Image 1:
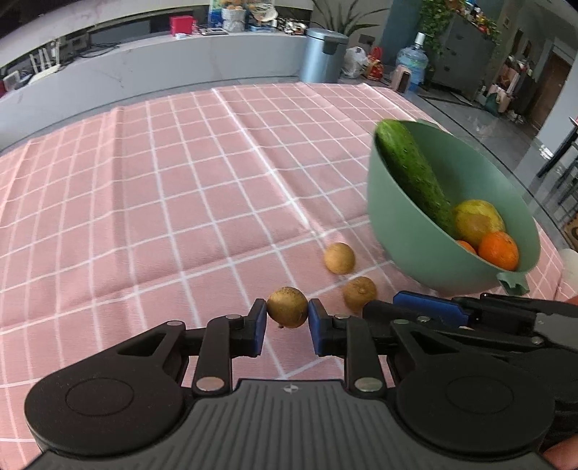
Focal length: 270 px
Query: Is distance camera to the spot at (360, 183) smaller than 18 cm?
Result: No
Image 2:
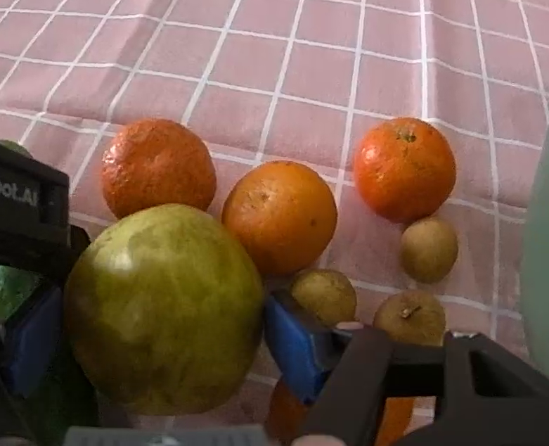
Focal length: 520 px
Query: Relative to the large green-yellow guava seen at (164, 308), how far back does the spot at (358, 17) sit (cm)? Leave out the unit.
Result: 17.8
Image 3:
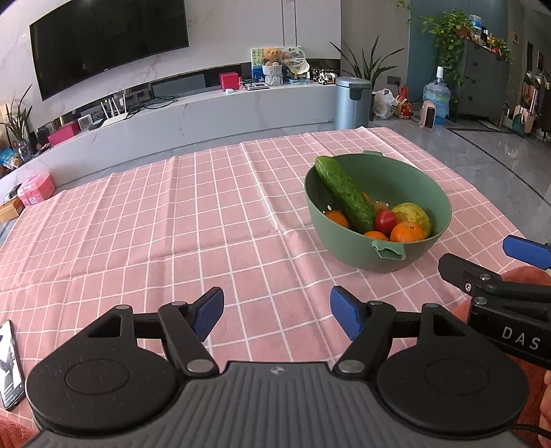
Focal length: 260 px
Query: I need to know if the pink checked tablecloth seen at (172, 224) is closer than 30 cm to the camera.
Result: No
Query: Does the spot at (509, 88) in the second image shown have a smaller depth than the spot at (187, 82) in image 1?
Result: Yes
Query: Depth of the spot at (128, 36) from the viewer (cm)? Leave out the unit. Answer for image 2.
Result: 28.5
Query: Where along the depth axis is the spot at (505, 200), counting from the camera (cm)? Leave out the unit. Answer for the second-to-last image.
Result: 23.6
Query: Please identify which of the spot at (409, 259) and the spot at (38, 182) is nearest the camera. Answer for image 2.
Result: spot at (38, 182)
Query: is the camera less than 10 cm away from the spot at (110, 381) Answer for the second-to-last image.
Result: No
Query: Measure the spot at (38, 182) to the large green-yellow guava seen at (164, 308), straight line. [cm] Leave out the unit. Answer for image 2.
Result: 4.2
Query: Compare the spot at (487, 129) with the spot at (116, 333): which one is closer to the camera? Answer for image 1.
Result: spot at (116, 333)
